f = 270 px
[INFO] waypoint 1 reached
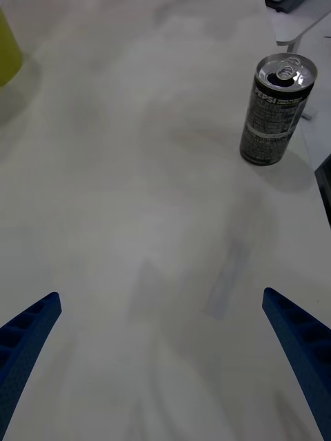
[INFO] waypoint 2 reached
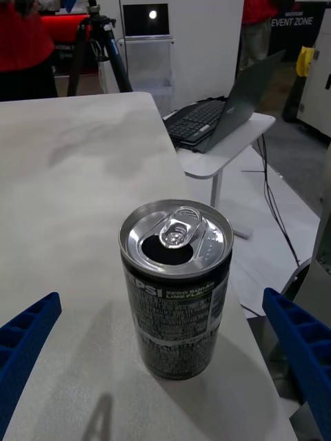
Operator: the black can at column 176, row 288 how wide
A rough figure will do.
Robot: Approx. 0.05m.
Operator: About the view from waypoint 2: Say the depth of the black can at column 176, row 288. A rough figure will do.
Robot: Approx. 0.11m.
